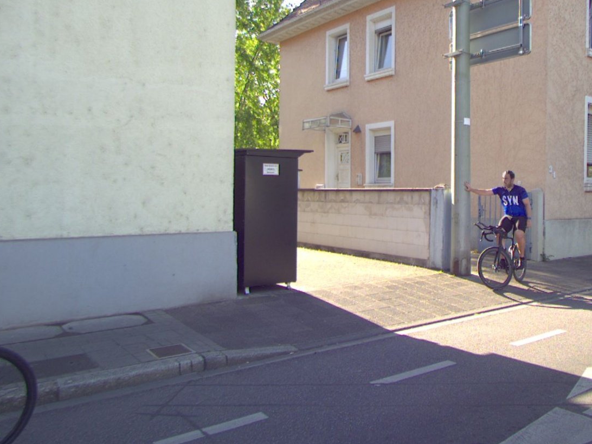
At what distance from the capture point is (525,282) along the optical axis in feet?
29.1

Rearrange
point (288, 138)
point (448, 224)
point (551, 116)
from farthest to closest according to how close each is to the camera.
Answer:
point (288, 138) → point (551, 116) → point (448, 224)

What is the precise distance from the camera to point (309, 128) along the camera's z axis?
19.4m

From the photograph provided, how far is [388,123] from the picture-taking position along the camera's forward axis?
624 inches

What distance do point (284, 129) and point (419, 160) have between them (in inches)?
291

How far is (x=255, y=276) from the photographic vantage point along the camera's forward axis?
763 cm

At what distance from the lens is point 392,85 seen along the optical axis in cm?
1557

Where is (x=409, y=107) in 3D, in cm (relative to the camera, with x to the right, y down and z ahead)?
(326, -315, 1501)

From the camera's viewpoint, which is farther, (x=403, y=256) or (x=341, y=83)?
(x=341, y=83)

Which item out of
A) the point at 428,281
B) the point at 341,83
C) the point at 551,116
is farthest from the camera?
the point at 341,83

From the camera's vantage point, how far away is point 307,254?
11.8 meters

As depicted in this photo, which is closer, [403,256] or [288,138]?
[403,256]

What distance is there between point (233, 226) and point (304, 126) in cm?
1105

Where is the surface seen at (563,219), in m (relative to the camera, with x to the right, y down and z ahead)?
(6.15, -0.03, 11.73)

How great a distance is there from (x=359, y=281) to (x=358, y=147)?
919cm

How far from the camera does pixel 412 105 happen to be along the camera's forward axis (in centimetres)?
1492

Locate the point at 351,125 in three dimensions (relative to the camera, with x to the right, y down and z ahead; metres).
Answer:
(1.81, -3.01, 17.30)

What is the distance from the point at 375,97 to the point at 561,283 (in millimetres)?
9030

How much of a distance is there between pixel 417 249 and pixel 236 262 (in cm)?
420

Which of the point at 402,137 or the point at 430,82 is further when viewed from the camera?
the point at 402,137

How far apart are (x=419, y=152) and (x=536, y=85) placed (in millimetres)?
3960

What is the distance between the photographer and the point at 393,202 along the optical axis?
35.2 feet

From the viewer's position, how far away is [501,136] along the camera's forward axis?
40.8 feet
